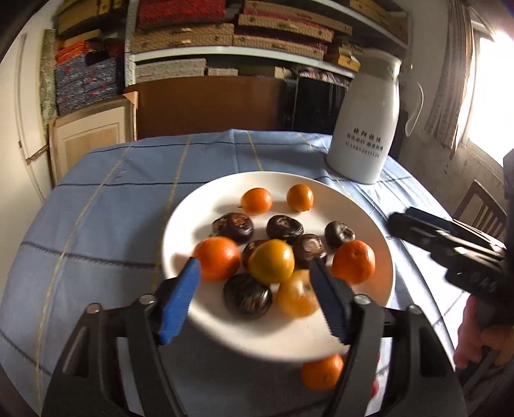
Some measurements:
### Taking the camera as the origin, where is the white jug? Express it as x, y, z in cm along x right, y down, z forward.
(21.8, -16.3, 32.0)

